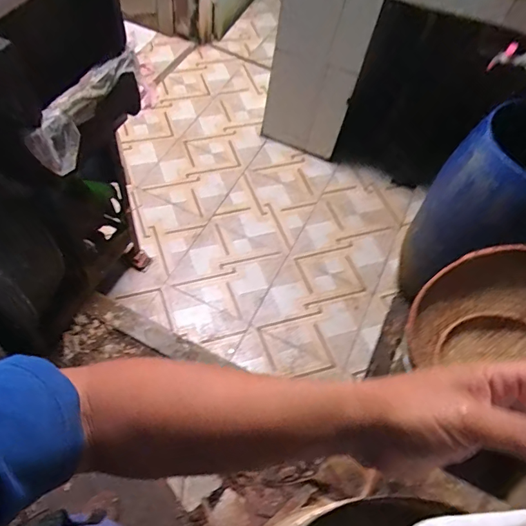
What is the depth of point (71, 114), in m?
1.004
